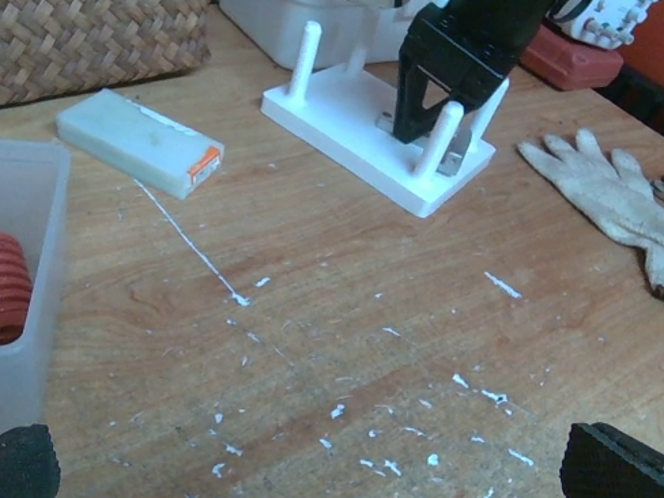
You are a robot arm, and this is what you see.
How far from the camera would you say the spot at 637,53 is? Give it in inches.
27.2
Guess how far the spot at 463,192 is from the lens. Give it in inches.
16.4
How much distance lies between the spot at 463,192 and the spot at 200,290, point to point? Give it in inches.
9.0
Who is nearer to the camera, the spot at 584,430 or the spot at 105,192?
spot at 584,430
Next: the spot at 627,300 or the spot at 200,290, which is closer to the camera?
spot at 200,290
What's the depth to the spot at 206,255? Give it in inches.
11.8
